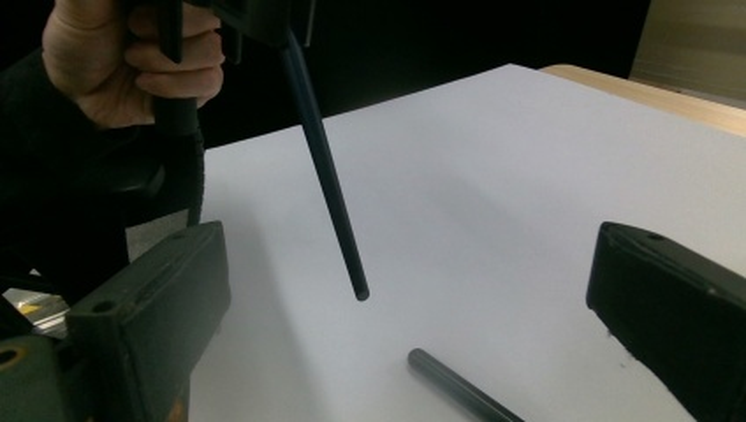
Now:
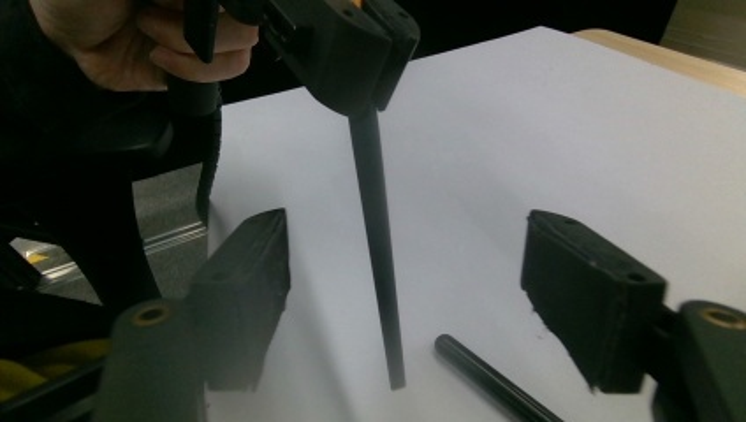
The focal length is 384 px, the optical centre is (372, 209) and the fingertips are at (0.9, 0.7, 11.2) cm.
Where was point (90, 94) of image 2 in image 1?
[93, 137]
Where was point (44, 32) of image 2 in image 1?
[55, 85]
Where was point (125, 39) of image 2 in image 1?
[119, 79]
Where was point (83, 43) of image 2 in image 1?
[85, 88]
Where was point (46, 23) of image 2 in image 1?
[55, 72]
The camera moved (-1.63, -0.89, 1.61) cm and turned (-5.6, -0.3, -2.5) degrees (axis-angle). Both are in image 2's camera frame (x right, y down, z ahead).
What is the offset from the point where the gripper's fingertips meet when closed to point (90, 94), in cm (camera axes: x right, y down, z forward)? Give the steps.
Match in image 1: (93, 137)
Lens distortion: small
Corrected for the turn = (93, 137) rotated by (5.6, 0.3, 2.5) degrees = (93, 85)
Parallax in y = 85 - 94 = -9 px, too small to triangulate
Depth by eye ≈ 21.0 cm
Right of the camera ≈ -15.6 cm
Down from the camera ≈ -6.4 cm
From the fingertips = (right, down, depth) - fingertips = (-15.6, -6.4, 21.0) - (0.9, 0.7, 11.2) = (-16.5, -7.1, 9.8) cm
Between the fingers? no
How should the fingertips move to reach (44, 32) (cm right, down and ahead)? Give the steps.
Match in image 1: (55, 85)
Lens distortion: small
Corrected for the turn = (55, 85) rotated by (5.6, 0.3, 2.5) degrees = (53, 28)
Parallax in x = 53 - 44 = 9 px, too small to triangulate
Depth by eye ≈ 18.2 cm
Right of the camera ≈ -15.7 cm
Down from the camera ≈ -8.5 cm
From the fingertips = (right, down, depth) - fingertips = (-15.7, -8.5, 18.2) - (0.9, 0.7, 11.2) = (-16.6, -9.2, 7.0) cm
Between the fingers? no
